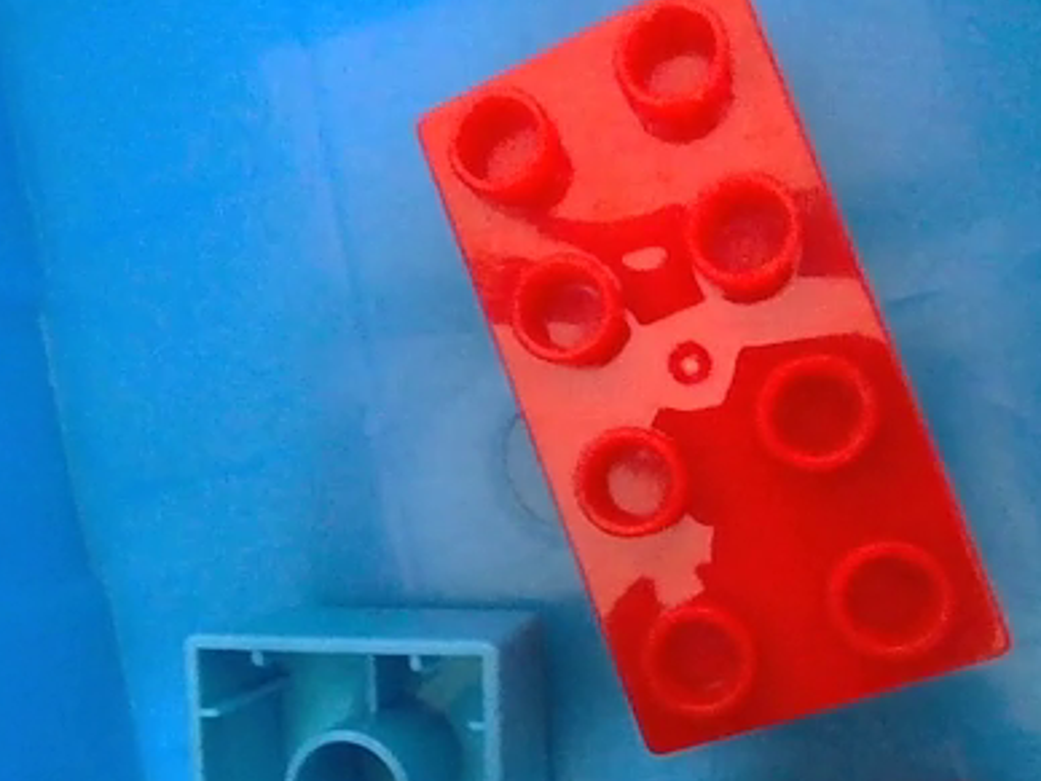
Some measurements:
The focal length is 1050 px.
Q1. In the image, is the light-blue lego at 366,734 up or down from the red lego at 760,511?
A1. down

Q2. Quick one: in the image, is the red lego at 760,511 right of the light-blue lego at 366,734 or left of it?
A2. right

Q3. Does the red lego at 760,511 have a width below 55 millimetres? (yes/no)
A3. yes

